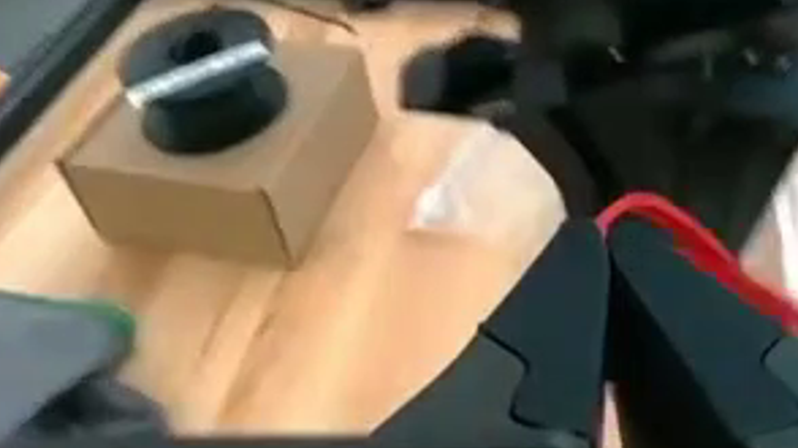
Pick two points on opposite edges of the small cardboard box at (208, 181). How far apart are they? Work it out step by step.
Real size: about 14.0 cm
Edge pixels: (90, 222), (375, 125)
Apparent size = sqrt((375 - 90)^2 + (222 - 125)^2) = 301 px
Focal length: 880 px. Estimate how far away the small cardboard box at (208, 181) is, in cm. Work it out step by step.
Depth = focal length * real size / apparent size = 880 * 14.0 / 301 = 40.9 cm
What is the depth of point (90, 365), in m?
0.34
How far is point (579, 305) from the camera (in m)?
0.08
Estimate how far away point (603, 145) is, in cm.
19.9
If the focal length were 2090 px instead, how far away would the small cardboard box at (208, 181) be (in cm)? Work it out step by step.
Depth = focal length * real size / apparent size = 2090 * 14.0 / 301 = 97.2 cm
